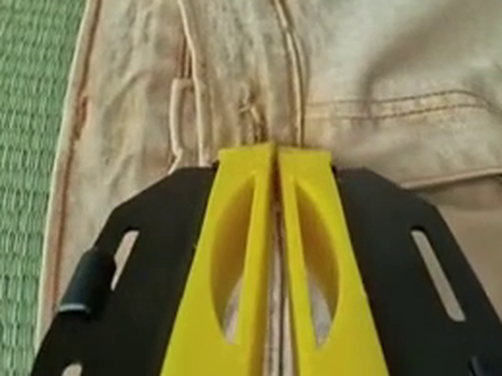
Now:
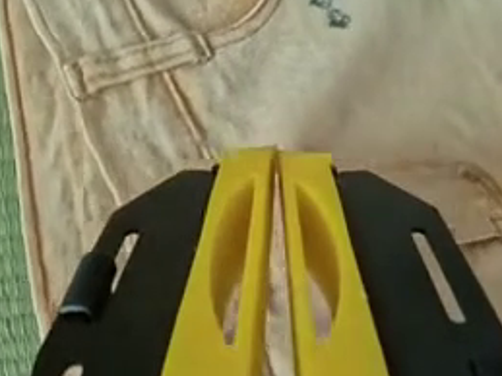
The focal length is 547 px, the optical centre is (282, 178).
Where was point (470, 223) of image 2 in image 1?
out of view
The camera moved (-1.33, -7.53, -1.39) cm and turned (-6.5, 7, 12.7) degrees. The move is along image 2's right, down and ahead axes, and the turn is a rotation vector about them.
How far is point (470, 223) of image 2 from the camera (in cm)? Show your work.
Same point in image 1: out of view, so can't triangulate
Depth ≈ 28.2 cm
